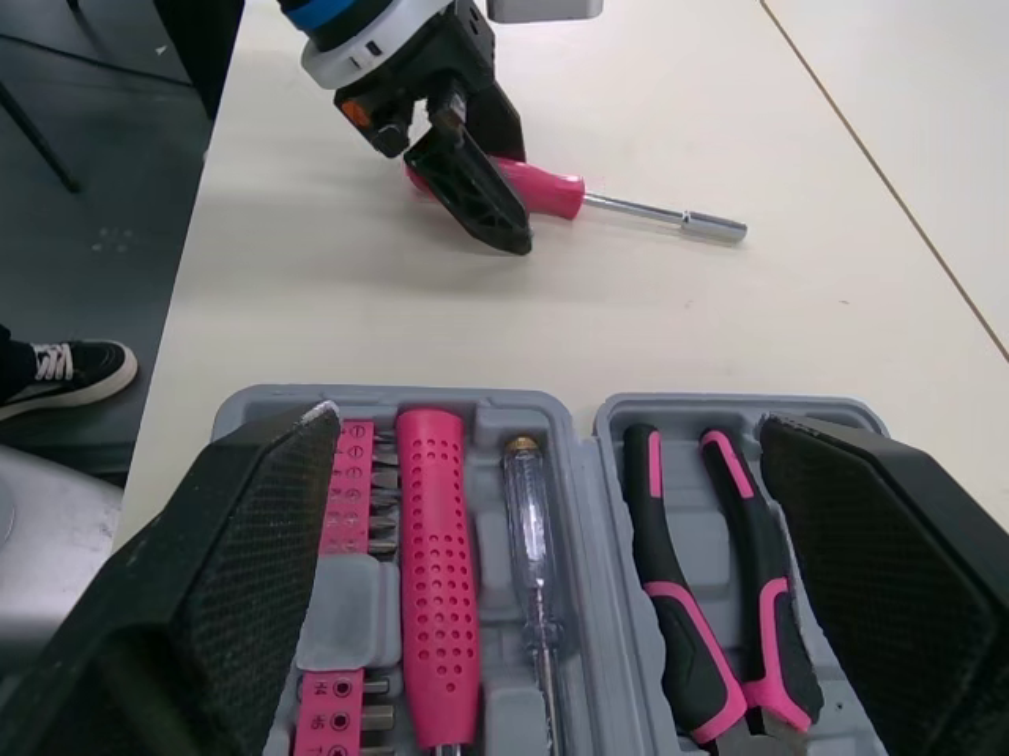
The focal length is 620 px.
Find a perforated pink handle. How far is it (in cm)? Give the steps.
Position in the image: (434, 567)
Opposite edges: (400, 579), (474, 577)
Apparent size = √((474 − 400)² + (579 − 577)²) = 74 px
Physical size ≈ 2.2 cm
Distance = focal length × physical size ÷ apparent size = 620 × 2.2 ÷ 74 = 18.4 cm
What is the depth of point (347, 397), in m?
0.208
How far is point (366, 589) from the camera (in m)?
0.174
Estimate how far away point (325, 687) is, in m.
0.160
